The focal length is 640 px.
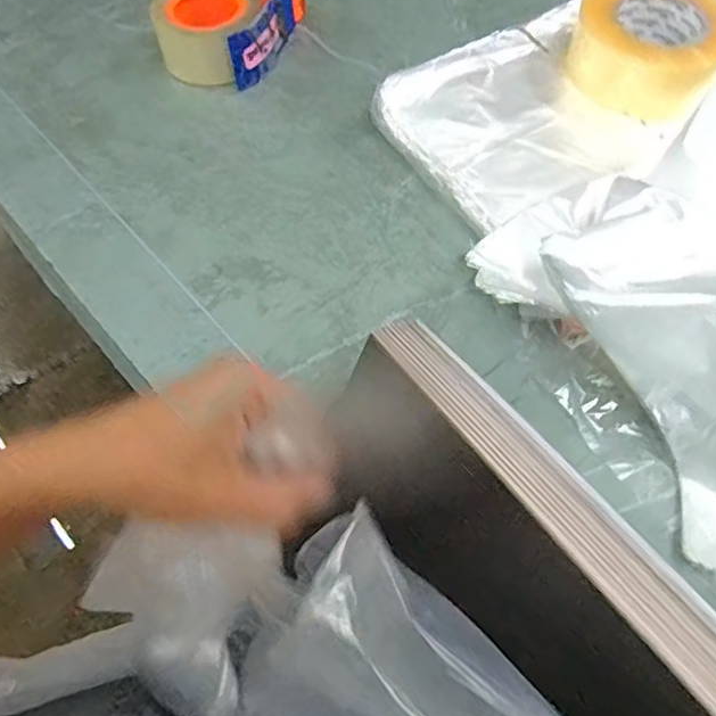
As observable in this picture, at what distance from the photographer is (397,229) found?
1.737ft

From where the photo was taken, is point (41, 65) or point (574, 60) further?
point (41, 65)

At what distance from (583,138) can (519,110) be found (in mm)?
60

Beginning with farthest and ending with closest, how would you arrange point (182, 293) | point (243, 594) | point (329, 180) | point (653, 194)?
point (329, 180), point (182, 293), point (653, 194), point (243, 594)

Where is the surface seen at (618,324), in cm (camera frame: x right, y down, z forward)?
(16.7, -2.1, 40.3)

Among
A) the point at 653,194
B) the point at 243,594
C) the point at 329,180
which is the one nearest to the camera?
the point at 243,594

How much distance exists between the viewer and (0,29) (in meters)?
0.667

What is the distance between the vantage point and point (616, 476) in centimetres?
41.6

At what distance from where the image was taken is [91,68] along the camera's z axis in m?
0.644

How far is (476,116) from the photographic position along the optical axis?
545 millimetres

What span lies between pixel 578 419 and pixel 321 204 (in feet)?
0.909

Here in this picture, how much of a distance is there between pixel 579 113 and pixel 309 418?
17.15 inches

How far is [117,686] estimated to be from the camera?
12.22 inches

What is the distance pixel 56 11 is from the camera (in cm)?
68.3

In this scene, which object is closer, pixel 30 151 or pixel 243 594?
pixel 243 594

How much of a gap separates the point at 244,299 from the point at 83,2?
17.79 inches

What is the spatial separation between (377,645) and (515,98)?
0.483m

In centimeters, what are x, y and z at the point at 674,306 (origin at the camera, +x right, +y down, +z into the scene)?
(18.8, -3.0, 37.3)

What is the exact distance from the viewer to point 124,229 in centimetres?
53.2

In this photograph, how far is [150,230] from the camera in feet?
1.744

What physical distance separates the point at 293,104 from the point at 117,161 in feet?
0.558

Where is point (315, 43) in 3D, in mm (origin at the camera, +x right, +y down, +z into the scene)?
(-43, -322, 651)

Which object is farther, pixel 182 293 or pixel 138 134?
pixel 138 134
